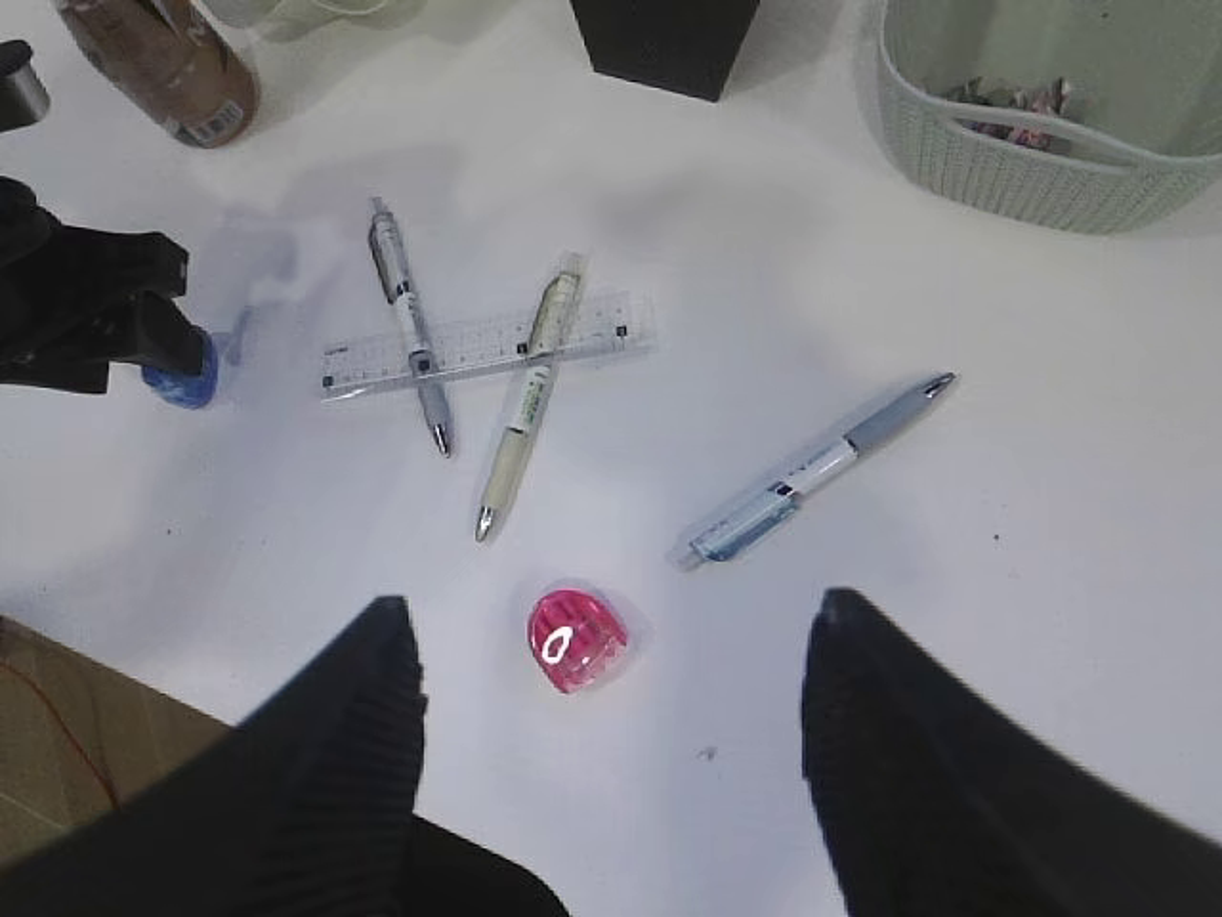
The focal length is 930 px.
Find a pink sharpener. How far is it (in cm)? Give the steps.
Position in the image: (575, 635)
Opposite edges: (537, 602), (606, 671)
Apparent span = sqrt((606 - 537)^2 + (671 - 602)^2) = 98 px
True span ≈ 4.2 cm
Depth = focal length * true span / apparent span = 930 * 4.2 / 98 = 39.9 cm
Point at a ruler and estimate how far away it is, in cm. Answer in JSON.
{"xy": [608, 329], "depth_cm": 45.4}
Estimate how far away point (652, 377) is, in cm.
44.9
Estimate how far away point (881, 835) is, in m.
0.093
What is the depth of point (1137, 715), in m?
0.372
